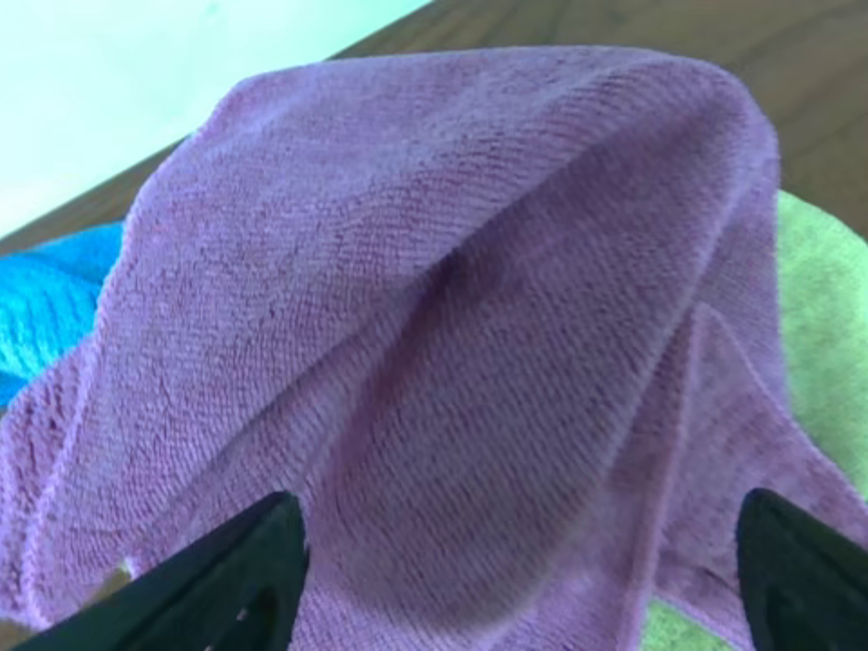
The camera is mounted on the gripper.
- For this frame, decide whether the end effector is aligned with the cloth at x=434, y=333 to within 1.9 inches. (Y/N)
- Y
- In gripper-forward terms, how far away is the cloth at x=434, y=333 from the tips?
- 1.7 inches
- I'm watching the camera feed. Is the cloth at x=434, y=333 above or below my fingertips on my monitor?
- above
